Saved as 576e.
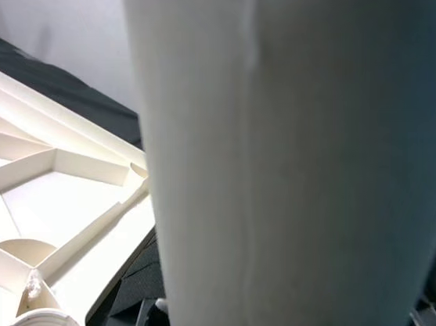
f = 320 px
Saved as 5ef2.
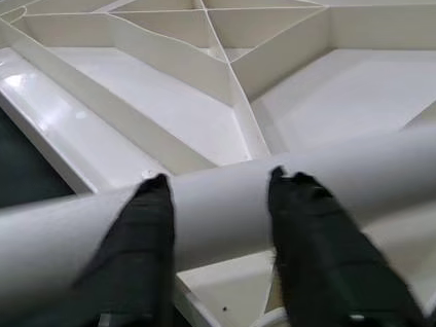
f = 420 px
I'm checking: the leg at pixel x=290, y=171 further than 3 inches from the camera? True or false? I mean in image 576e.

False.

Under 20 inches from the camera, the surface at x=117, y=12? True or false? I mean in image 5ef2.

True.

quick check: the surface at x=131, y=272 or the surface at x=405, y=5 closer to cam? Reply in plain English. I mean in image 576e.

Comparing the surface at x=131, y=272 and the surface at x=405, y=5, the smaller distance from the camera belongs to the surface at x=405, y=5.

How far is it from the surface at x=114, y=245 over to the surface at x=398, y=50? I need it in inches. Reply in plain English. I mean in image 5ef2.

The straight-line distance between the surface at x=114, y=245 and the surface at x=398, y=50 is 10.4 inches.

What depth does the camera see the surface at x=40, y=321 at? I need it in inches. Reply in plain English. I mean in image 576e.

From the lens, the surface at x=40, y=321 is about 9.4 inches away.

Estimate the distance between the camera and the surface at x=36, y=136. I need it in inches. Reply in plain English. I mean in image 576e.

By my estimate, the surface at x=36, y=136 is 21.0 inches from the camera.

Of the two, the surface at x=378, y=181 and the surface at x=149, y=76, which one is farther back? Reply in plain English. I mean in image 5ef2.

Comparing the surface at x=378, y=181 with the surface at x=149, y=76, the object at greater depth is the surface at x=149, y=76.

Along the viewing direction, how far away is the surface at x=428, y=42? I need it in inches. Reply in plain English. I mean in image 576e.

Looking through the camera, the surface at x=428, y=42 is about 1.7 inches away.

